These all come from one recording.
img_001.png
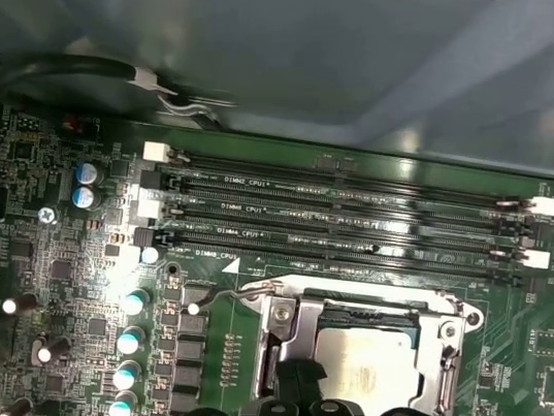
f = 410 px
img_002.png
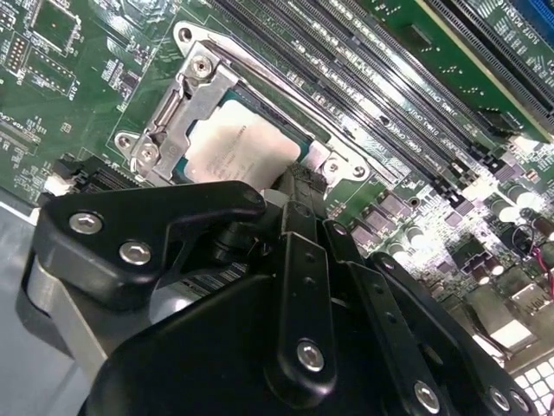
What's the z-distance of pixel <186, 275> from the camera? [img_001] 6.3in
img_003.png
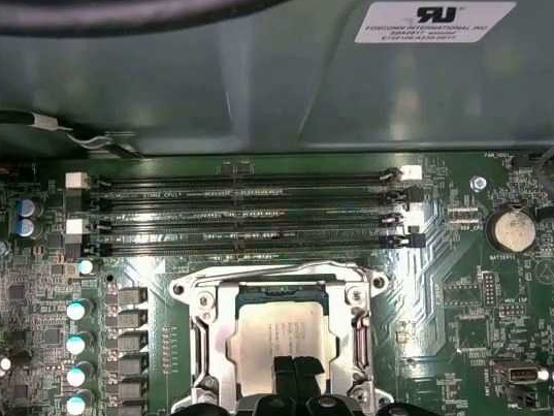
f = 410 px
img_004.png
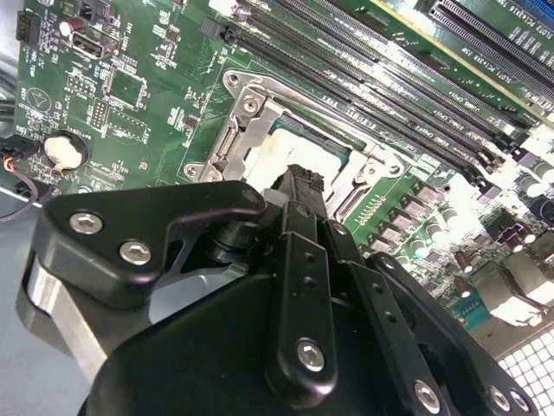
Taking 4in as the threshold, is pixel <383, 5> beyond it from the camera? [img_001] no
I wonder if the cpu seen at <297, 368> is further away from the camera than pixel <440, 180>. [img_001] no
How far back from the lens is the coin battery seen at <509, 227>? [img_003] 7.7in
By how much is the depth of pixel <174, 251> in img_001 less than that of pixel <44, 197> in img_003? 1.1in
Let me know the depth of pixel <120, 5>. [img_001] 3.1in
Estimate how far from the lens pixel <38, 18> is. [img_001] 3.4in
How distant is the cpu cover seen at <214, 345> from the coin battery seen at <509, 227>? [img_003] 5.9in
